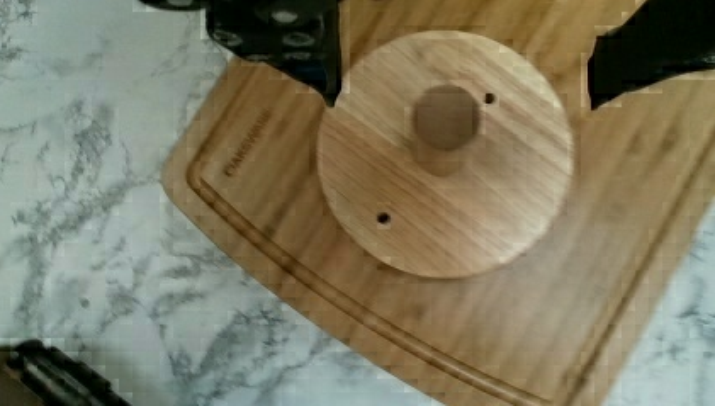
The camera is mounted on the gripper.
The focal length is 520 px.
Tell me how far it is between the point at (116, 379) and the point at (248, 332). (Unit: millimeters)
93 millimetres.

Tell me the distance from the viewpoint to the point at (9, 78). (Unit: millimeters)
387 millimetres.

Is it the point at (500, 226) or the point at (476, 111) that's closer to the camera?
The point at (476, 111).

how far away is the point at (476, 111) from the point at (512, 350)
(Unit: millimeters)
148 millimetres.

